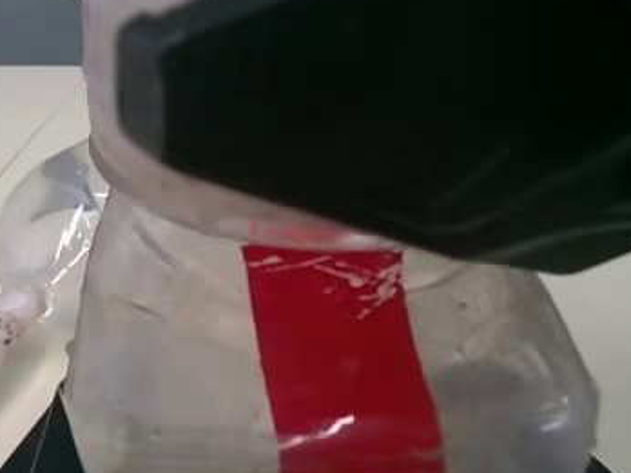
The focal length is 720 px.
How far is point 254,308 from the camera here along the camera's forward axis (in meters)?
0.06

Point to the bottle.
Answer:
(310, 457)

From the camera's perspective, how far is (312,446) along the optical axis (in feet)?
0.17

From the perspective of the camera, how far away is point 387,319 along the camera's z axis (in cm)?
5.8

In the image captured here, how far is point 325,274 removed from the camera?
0.06 metres

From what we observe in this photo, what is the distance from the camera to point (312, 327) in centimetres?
5.7

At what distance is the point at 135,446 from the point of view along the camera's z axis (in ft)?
0.17

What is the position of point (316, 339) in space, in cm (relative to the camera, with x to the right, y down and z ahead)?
(0.0, 0.8, 5.6)

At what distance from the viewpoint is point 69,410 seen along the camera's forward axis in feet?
0.19

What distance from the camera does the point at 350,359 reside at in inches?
2.19
